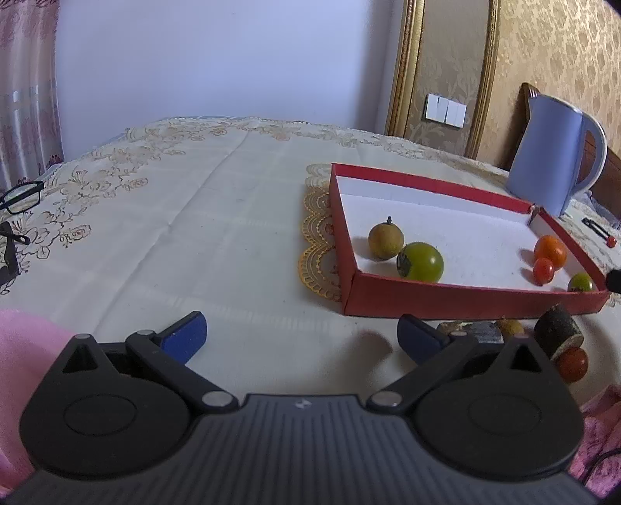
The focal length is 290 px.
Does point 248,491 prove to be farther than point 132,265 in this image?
No

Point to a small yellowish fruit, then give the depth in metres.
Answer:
(510, 326), 0.144 metres

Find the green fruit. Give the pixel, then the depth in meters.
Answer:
(421,262), 0.181 meters

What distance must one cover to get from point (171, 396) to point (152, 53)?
1.05m

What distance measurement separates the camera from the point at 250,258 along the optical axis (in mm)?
213

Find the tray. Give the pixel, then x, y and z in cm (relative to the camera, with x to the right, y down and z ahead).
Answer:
[466,301], at (10.5, 3.6, 16.2)

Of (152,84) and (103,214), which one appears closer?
(103,214)

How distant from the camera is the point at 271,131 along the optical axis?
54.0 cm

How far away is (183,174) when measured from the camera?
33.7cm

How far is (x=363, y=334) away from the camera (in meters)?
0.16

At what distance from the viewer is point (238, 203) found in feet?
0.93

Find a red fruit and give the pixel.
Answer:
(573, 363)

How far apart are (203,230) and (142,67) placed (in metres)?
0.89

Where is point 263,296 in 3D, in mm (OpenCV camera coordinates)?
(-25, 33, 182)

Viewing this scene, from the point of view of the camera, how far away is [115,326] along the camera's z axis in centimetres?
14.1

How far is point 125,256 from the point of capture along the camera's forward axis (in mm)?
194

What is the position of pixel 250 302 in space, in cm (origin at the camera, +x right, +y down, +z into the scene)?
(-3.2, 3.5, 17.6)

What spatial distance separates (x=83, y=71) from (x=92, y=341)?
113.8 centimetres

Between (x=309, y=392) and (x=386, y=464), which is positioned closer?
(x=386, y=464)

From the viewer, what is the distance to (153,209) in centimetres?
25.7

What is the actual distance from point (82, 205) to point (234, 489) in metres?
0.33
